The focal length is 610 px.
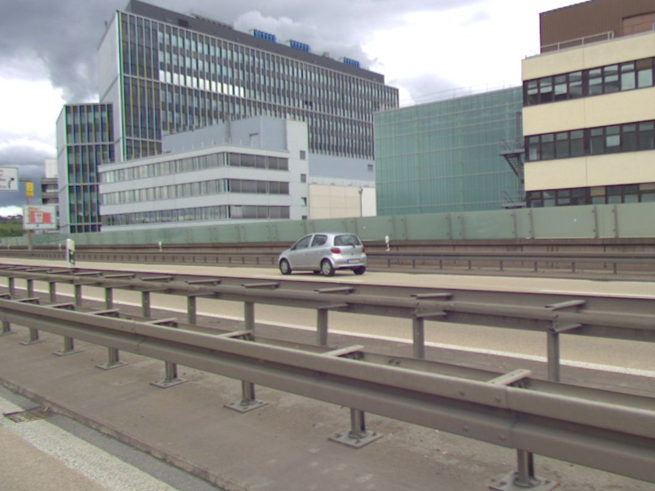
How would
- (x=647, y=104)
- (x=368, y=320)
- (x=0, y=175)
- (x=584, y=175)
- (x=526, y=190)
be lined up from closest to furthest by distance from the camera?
(x=368, y=320), (x=647, y=104), (x=584, y=175), (x=526, y=190), (x=0, y=175)

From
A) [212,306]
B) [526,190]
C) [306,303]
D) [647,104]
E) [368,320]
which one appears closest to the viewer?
[306,303]

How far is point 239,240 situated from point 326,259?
47.6ft

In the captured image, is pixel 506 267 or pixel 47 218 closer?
pixel 506 267

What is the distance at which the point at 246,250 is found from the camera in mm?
33688

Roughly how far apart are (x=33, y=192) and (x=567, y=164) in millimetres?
54015

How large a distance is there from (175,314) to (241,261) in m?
22.4

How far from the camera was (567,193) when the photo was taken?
43485 millimetres

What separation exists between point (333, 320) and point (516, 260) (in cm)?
1183

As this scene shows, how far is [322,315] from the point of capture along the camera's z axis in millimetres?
9698

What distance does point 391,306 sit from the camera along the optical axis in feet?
20.0

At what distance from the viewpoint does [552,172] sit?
44114 millimetres

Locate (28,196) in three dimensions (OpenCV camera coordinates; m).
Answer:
(-30.51, -4.95, 67.67)

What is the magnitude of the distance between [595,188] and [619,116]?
5.21 metres

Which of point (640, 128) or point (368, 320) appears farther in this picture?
point (640, 128)

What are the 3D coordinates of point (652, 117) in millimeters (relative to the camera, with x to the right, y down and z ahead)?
(22185, -8485, 38948)

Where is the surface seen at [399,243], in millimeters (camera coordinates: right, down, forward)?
(2967, -67, 24599)

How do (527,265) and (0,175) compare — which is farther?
(0,175)

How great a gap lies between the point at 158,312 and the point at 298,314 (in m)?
2.20

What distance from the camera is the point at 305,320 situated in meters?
9.21

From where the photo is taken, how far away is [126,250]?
1827 inches

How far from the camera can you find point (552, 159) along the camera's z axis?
44.1 meters

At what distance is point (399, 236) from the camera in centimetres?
2465
